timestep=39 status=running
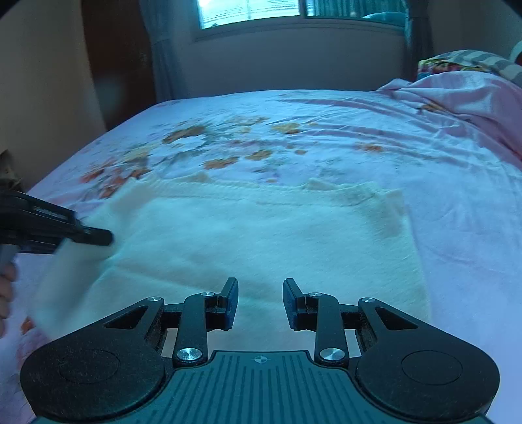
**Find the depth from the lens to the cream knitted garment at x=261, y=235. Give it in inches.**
10.0 inches

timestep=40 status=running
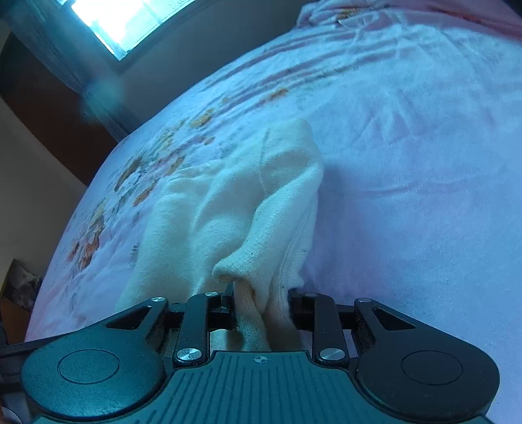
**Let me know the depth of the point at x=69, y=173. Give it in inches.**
81.7 inches

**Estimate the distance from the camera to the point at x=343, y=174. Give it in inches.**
7.1 inches

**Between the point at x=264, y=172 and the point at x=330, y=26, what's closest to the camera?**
The point at x=264, y=172

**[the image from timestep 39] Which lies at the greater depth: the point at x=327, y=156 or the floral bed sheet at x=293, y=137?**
The floral bed sheet at x=293, y=137

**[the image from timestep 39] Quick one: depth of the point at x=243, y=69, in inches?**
60.9 inches

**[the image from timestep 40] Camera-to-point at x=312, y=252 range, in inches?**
6.2 inches

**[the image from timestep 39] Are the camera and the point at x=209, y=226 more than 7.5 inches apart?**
Yes

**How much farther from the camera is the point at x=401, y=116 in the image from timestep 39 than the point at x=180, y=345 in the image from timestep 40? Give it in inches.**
19.2 inches

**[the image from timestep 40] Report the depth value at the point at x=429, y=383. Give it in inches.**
1.5 inches

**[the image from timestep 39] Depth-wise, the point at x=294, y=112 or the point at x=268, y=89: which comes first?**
The point at x=294, y=112

